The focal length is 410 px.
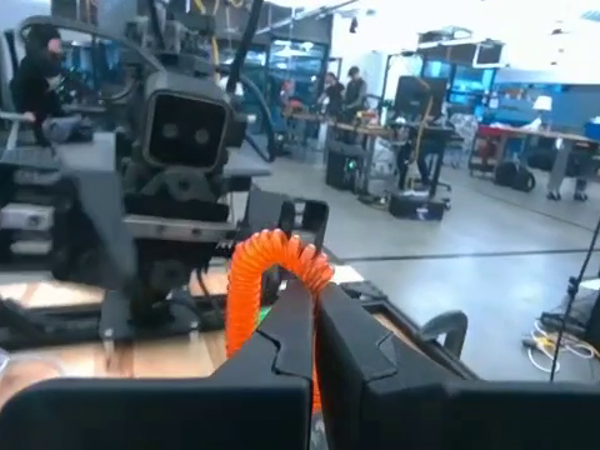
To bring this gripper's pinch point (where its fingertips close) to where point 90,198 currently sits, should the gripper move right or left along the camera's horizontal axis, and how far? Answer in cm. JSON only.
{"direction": "left", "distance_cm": 10.6}

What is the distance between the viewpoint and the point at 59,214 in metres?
0.190

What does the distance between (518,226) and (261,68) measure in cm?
412.4

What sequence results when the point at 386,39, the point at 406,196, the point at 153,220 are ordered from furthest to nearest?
the point at 386,39, the point at 406,196, the point at 153,220

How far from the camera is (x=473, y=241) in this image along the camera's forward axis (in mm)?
3880

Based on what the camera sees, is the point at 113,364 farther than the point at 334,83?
No

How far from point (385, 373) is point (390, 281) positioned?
2.897 m

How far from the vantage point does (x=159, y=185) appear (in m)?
0.231

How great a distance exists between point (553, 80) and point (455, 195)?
6.027 feet

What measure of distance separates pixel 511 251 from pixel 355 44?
147.10 inches

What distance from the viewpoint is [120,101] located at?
10.65 inches

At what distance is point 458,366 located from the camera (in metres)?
0.538

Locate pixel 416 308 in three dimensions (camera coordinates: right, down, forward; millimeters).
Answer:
(716, 513, 2532)

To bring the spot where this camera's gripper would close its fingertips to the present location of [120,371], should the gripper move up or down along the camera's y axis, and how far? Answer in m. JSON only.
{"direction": "down", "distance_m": 0.156}

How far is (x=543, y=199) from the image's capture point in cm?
566.8

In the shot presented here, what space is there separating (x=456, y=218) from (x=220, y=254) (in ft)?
15.569

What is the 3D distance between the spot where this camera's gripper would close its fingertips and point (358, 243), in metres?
3.469

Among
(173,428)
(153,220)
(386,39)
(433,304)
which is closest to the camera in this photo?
(173,428)

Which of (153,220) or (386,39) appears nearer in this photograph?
(153,220)

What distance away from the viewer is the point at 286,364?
63 mm

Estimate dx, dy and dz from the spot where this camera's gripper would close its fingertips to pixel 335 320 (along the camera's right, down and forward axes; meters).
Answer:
(0.002, 0.000, -0.029)

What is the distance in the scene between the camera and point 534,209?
17.352 ft

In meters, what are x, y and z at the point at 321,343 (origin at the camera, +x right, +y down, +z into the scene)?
(0.004, 0.025, 0.085)

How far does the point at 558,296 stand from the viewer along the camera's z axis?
2.933 metres

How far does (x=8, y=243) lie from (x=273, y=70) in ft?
20.800

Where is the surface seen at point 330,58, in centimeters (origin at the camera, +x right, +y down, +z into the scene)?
(43.4, -240.5, 587.3)
